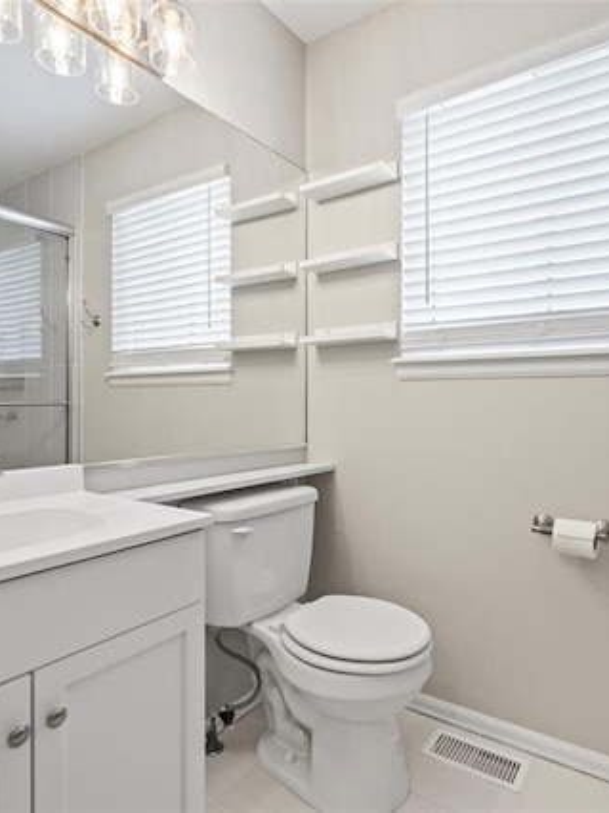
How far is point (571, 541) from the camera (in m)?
1.486
